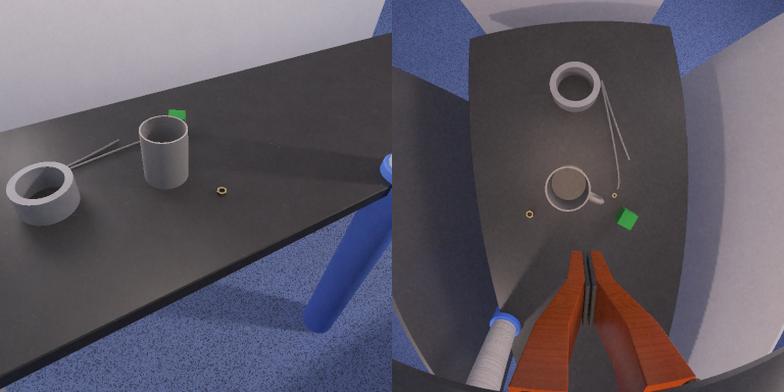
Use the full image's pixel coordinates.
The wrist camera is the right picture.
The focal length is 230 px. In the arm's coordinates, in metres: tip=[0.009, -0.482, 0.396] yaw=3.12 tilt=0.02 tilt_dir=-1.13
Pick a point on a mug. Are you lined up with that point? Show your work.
Mug: pixel (570, 188)
Where the gripper would land: (575, 186)
Gap right in the image ≈ -0.013 m
Gap up in the image ≈ -0.005 m
Image right, in the arm's axes = (cos(yaw), sin(yaw)) = (cos(3.12), sin(3.12)) = (-1.000, 0.022)
Image up, in the arm's axes = (-sin(yaw), cos(yaw)) = (-0.022, -1.000)
Move = gap right × image right + gap up × image up = -0.013 × (-1.000, 0.022) + (-0.005) × (-0.022, -1.000) = (0.013, 0.005) m
Target = tip + move = (0.009, -0.482) + (0.013, 0.005) = (0.022, -0.477) m
Length of the move = √(0.013² + 0.005²) = 0.014 m
Lined up (within 0.02 m)? 0.014 < 0.02, so yes
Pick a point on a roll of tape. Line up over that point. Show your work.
Roll of tape: pixel (579, 71)
Where the gripper would land: (575, 186)
Gap right in the image ≈ 0.004 m
Gap up in the image ≈ 0.252 m
Image right, in the arm's axes = (cos(yaw), sin(yaw)) = (cos(3.12), sin(3.12)) = (-1.000, 0.022)
Image up, in the arm's axes = (-sin(yaw), cos(yaw)) = (-0.022, -1.000)
Move = gap right × image right + gap up × image up = 0.004 × (-1.000, 0.022) + 0.252 × (-0.022, -1.000) = (-0.010, -0.252) m
Target = tip + move = (0.009, -0.482) + (-0.010, -0.252) = (-0.001, -0.734) m
Length of the move = √((-0.010)² + (-0.252)²) = 0.252 m
Lined up already (within 0.02 m)? 0.252 ≥ 0.02, so no
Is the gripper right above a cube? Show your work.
Cube: pixel (626, 218)
Where the gripper would land: (575, 186)
Gap right in the image ≈ 0.110 m
Gap up in the image ≈ -0.062 m
Image right, in the arm's axes = (cos(yaw), sin(yaw)) = (cos(3.12), sin(3.12)) = (-1.000, 0.022)
Image up, in the arm's axes = (-sin(yaw), cos(yaw)) = (-0.022, -1.000)
Move = gap right × image right + gap up × image up = 0.110 × (-1.000, 0.022) + (-0.062) × (-0.022, -1.000) = (-0.109, 0.064) m
Target = tip + move = (0.009, -0.482) + (-0.109, 0.064) = (-0.100, -0.418) m
Length of the move = √((-0.109)² + 0.064²) = 0.126 m
Lined up (within 0.02 m)? 0.126 ≥ 0.02, so no
